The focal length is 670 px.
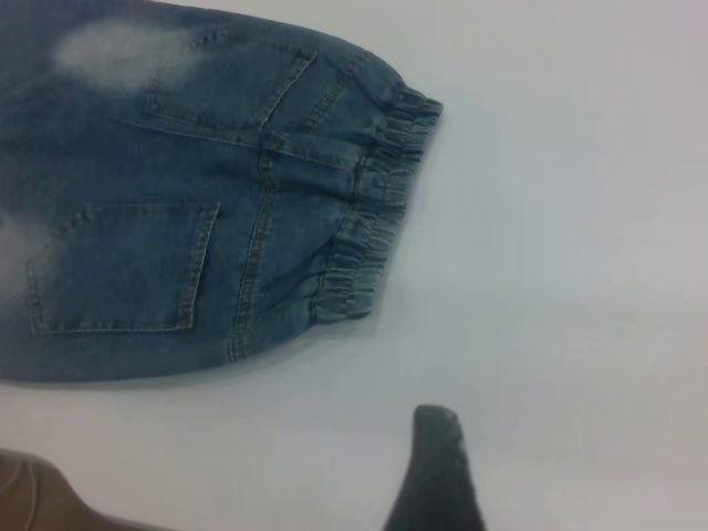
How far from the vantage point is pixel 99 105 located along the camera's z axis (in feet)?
1.937

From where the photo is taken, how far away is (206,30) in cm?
62.3

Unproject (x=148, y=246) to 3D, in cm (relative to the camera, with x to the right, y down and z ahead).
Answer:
(-15.0, -1.9, 51.1)

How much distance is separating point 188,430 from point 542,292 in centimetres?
25.5

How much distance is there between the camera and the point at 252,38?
1.991ft

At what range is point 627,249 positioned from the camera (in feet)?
1.574

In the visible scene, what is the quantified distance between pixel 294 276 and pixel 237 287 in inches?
1.66

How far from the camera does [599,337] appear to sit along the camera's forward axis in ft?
1.462

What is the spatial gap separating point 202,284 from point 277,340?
7.4 cm

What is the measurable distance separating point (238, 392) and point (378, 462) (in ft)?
0.341

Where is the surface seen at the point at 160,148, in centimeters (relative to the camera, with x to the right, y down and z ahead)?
(-15.5, -10.2, 56.1)

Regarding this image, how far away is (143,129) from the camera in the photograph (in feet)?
1.880

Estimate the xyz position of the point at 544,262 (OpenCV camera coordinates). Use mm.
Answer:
(140, -6, 480)

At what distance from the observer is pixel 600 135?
0.536 metres

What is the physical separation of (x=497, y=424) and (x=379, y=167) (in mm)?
214

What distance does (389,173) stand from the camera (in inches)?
20.51

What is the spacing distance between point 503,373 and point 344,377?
0.340 feet

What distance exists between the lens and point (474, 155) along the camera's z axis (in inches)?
21.17

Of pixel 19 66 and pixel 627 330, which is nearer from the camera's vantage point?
pixel 627 330
